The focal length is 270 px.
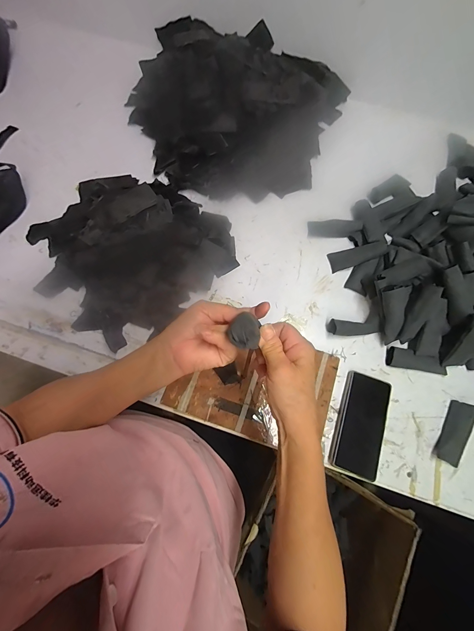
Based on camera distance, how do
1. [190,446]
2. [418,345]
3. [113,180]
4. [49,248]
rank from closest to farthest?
[190,446]
[418,345]
[49,248]
[113,180]

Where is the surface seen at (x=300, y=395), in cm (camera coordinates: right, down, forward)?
(6.0, 7.5, 25.7)

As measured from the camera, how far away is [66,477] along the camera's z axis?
233 mm

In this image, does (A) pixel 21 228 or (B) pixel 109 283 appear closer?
(B) pixel 109 283

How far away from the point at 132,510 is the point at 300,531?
15.5cm

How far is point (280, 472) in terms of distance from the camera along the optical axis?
28.0 cm

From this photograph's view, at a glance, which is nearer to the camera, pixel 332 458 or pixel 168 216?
pixel 332 458

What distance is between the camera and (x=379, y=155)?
64.4 cm

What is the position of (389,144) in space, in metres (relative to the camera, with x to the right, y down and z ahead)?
(0.365, -0.409, 0.652)

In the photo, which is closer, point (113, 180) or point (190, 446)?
point (190, 446)

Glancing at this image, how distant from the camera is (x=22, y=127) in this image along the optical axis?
2.159 ft

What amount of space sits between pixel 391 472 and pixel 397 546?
396 mm

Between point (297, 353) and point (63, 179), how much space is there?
66.5 cm

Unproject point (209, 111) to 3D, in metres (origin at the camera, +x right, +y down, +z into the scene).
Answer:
(-0.058, -0.432, 0.577)

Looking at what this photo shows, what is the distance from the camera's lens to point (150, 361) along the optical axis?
284mm

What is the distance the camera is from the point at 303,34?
63.2 centimetres

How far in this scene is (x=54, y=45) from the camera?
792 millimetres

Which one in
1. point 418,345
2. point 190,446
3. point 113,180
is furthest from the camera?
point 113,180

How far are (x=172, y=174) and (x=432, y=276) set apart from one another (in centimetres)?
55.4

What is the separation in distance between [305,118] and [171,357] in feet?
2.16

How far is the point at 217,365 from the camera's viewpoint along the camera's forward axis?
0.28 m

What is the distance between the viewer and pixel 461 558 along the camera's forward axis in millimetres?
519

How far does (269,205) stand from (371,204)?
0.723 feet
